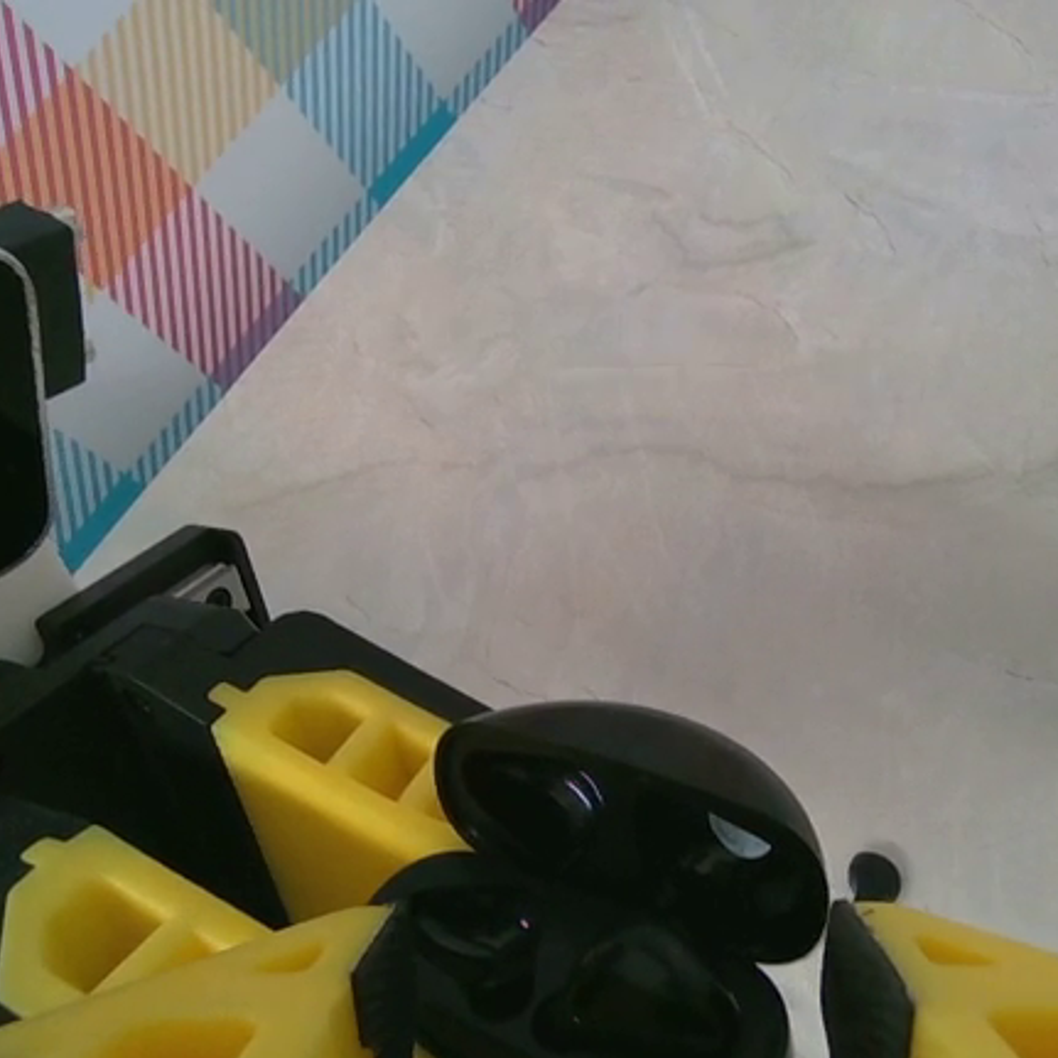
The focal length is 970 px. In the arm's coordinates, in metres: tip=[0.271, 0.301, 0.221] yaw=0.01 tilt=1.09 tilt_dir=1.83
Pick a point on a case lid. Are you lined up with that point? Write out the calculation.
Case lid: pixel (627, 803)
Spot straight below the gripper: (639, 966)
Error right in the picture ≈ 0.000 m
Error up in the picture ≈ 0.016 m
Picture right, in the arm's axes = (cos(yaw), sin(yaw)) = (cos(0.01), sin(0.01)) = (1.000, 0.010)
Picture up, in the arm's axes = (-sin(yaw), cos(yaw)) = (-0.010, 1.000)
Move = error right * picture right + error up * picture up = 0.000 * (1.000, 0.010) + 0.016 * (-0.010, 1.000) = (0.000, 0.016) m
Target = tip + move = (0.271, 0.301) + (0.000, 0.016) = (0.271, 0.317) m
Length of the move = sqrt(0.000^2 + 0.016^2) = 0.016 m
Lined up (within 0.02 m)? 0.016 < 0.02, so yes
